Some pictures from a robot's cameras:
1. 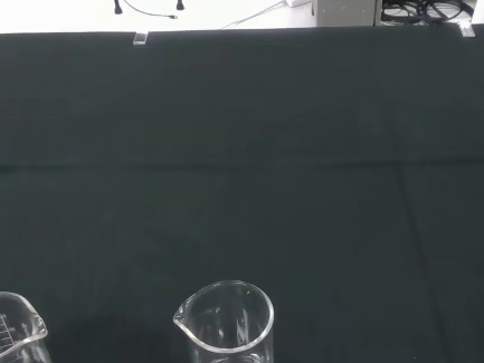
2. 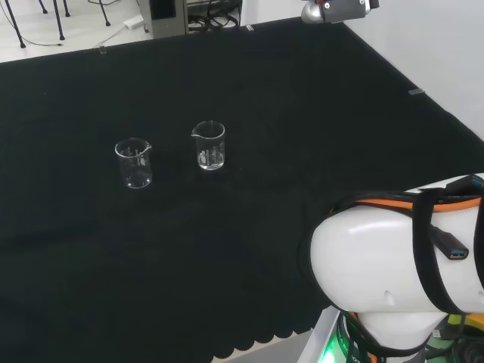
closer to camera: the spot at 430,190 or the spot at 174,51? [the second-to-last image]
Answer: the spot at 430,190
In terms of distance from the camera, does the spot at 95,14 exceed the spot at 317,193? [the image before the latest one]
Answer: yes
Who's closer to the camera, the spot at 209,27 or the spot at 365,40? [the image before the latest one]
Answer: the spot at 365,40
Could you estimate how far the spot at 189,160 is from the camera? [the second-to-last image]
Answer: 81.0 cm
